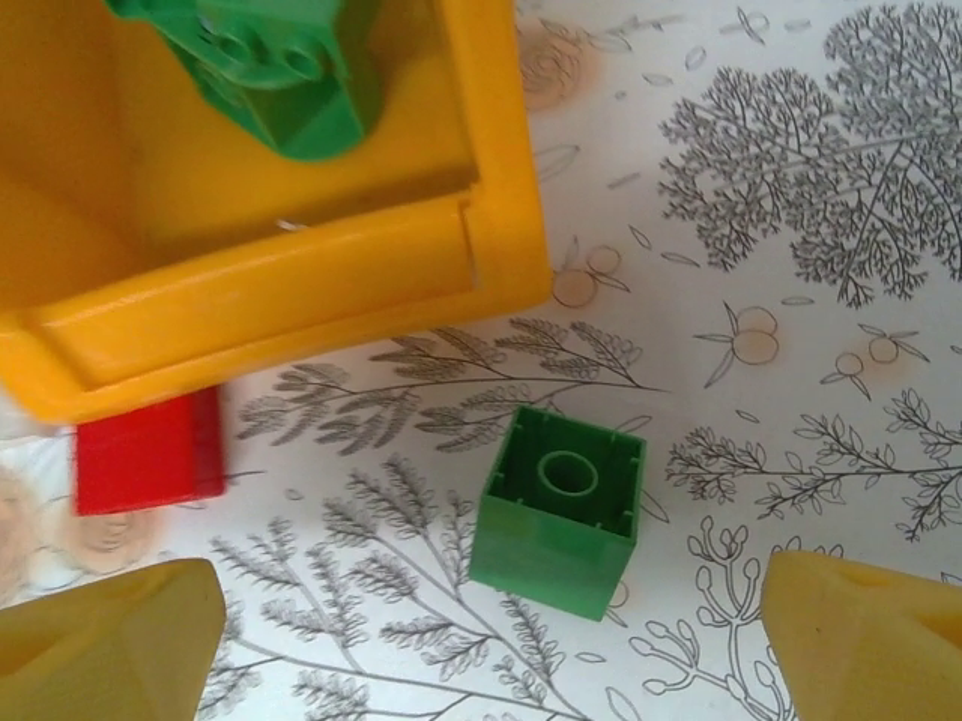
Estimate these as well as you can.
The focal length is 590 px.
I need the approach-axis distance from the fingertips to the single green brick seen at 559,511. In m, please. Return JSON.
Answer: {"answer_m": 0.029}
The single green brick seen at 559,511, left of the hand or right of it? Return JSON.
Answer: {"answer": "right"}
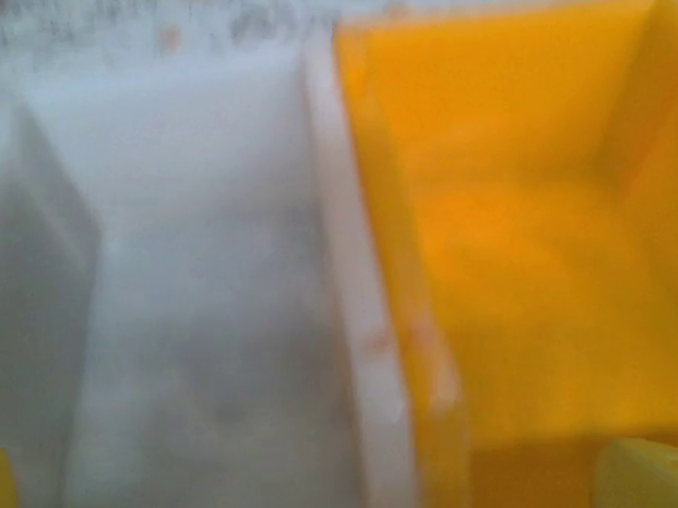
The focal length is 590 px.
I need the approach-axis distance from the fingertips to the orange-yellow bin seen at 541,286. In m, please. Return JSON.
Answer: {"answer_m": 0.122}
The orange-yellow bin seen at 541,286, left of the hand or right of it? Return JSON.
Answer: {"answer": "right"}
